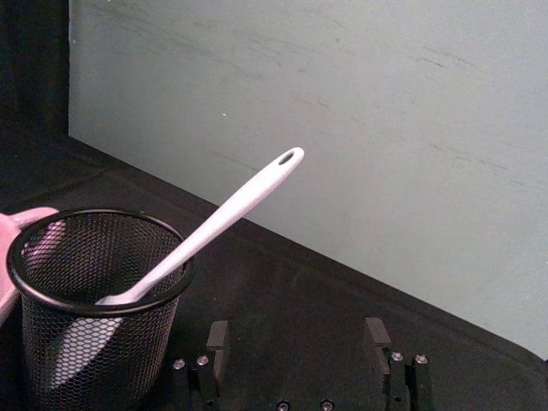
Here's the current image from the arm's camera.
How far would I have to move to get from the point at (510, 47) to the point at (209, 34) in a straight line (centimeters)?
54.4 cm
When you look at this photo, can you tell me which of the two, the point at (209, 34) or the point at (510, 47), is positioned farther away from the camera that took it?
The point at (209, 34)
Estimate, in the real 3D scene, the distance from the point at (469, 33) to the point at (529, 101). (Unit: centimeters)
15.3 cm
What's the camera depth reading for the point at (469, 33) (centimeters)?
55.4 cm
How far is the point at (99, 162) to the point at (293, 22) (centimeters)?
43.2 cm
